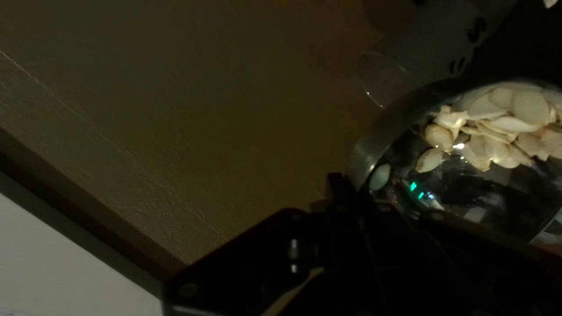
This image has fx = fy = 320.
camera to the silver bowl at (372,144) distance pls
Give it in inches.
About 5.7 inches.
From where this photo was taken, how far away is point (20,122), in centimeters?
Roughly 35.6 centimeters.
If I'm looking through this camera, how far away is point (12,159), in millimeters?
Depth: 358 millimeters.
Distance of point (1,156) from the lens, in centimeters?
That's 35.5 centimeters.
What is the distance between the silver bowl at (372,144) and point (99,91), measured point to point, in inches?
Just about 13.7 inches.
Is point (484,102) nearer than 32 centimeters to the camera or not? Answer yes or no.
Yes.
